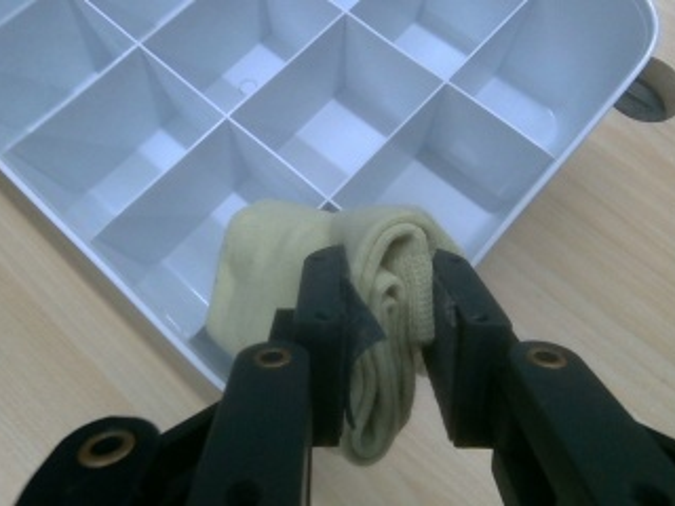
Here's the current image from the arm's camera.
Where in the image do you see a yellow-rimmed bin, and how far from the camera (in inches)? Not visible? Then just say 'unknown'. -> unknown
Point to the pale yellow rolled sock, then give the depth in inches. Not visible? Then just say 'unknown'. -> (262,270), 5.0 inches
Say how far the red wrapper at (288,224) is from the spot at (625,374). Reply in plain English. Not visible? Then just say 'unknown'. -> unknown
